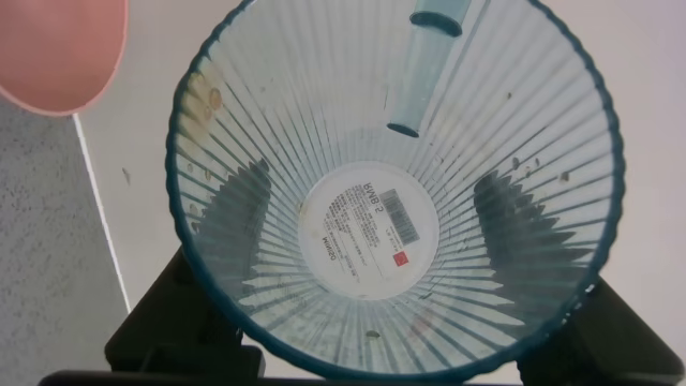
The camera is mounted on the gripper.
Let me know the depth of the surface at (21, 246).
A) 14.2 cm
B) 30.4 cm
B)
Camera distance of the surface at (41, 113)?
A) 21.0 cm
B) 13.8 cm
A)
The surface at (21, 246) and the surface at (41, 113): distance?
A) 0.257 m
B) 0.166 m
B)
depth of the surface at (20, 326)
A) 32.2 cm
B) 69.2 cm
A)
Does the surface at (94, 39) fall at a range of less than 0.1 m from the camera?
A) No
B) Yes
A)
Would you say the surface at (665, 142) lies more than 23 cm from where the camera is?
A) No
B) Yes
B)
